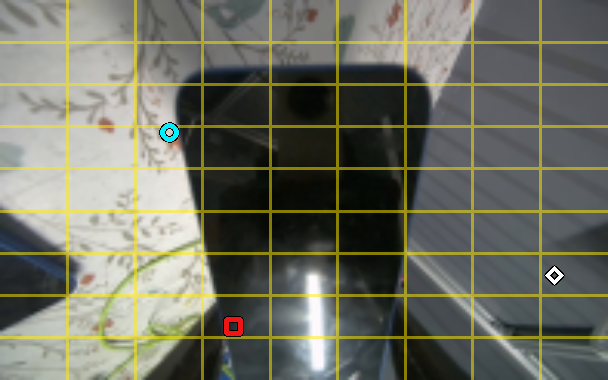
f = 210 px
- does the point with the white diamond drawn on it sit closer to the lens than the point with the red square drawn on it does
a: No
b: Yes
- a
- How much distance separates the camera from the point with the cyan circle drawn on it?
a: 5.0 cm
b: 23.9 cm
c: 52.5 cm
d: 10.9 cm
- d
